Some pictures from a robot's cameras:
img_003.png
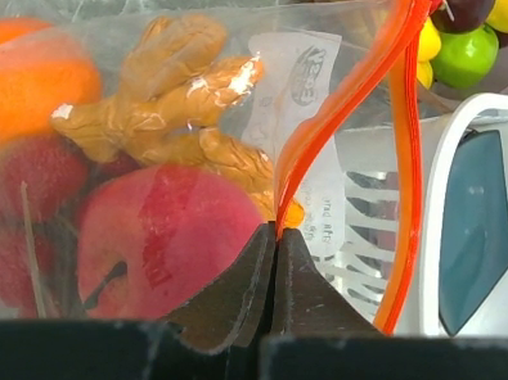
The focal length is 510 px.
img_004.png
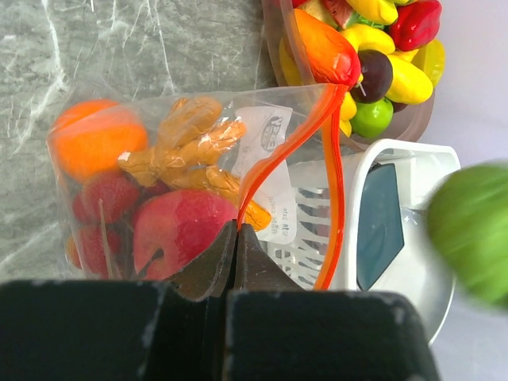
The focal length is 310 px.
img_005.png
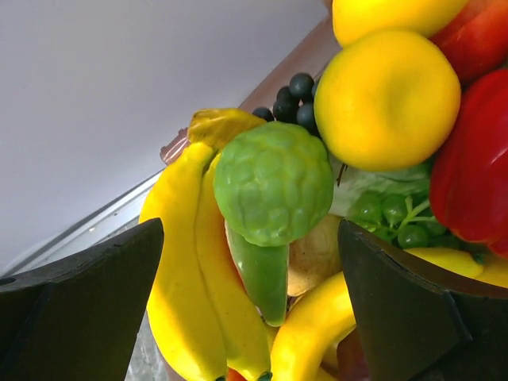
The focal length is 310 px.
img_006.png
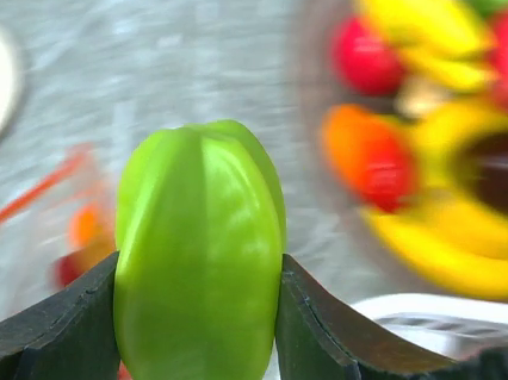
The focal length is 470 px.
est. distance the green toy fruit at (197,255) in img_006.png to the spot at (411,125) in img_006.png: 12 inches.
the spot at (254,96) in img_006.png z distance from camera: 20 inches.
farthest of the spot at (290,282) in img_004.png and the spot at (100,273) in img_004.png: The spot at (100,273) in img_004.png.
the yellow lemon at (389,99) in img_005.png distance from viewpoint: 6 inches.
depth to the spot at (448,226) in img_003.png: 19 inches.
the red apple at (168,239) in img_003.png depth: 8 inches.
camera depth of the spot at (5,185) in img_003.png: 10 inches.
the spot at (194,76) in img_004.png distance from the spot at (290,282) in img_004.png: 14 inches.
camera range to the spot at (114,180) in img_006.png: 20 inches.
